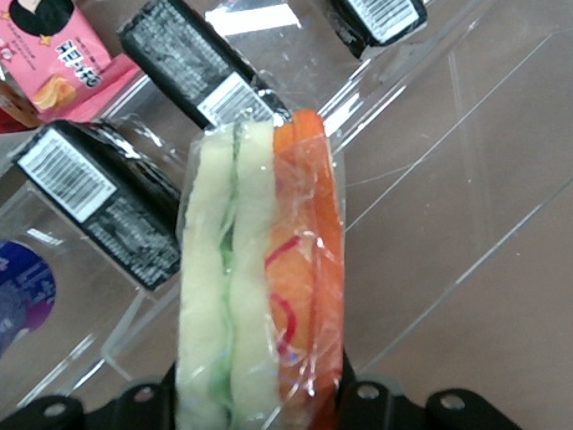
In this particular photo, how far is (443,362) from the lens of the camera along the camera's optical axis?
35.5cm

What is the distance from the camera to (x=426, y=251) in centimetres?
33.8

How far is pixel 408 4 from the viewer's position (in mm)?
171

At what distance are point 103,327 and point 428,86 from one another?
0.903ft

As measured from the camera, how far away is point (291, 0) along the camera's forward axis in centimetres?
29.3

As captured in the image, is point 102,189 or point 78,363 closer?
point 102,189

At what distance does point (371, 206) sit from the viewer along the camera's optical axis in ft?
1.085

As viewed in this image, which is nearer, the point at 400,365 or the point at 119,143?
the point at 119,143

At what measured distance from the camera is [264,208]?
0.464 feet

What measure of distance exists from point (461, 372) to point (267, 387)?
287mm

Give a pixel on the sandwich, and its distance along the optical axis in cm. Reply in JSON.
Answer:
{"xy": [259, 272], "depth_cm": 12.9}

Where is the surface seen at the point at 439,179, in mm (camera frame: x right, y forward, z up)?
(106, 328, 25)

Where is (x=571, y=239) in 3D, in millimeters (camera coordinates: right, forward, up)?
(205, 339, -18)

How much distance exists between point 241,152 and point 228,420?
79mm

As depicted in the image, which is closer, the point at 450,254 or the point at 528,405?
the point at 450,254

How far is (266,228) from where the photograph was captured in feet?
0.450

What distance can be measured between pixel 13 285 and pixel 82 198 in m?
0.062

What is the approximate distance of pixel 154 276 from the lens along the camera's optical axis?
0.624 feet
